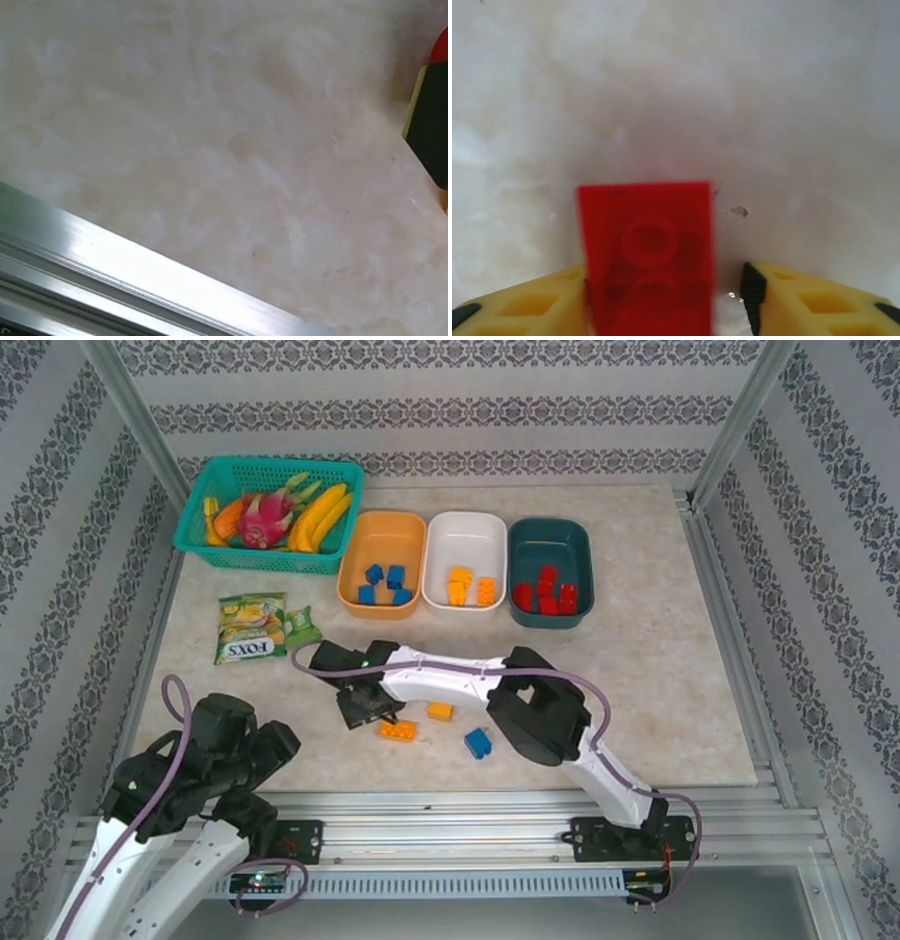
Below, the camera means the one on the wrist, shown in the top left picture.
From the lens, the aluminium rail at (134, 261) is about 23.1 cm away.
The distance between the camera and the spot at (313, 30) comes out to 23.6 cm.
The z-distance from the camera to the spot at (227, 142) is 23.0 cm.
Given the spot at (195, 296) and the spot at (102, 57), the farther one from the lens is the spot at (195, 296).
The real-world distance between the spot at (227, 142) and the aluminium rail at (134, 261) is approximately 6.9 cm.
The camera sees the spot at (150, 267) at a depth of 23.4 cm.
The range from the camera to the spot at (215, 64) is 22.4 cm.
Measured point to point, the spot at (195, 296) and the spot at (313, 30) are 13.9 cm apart.
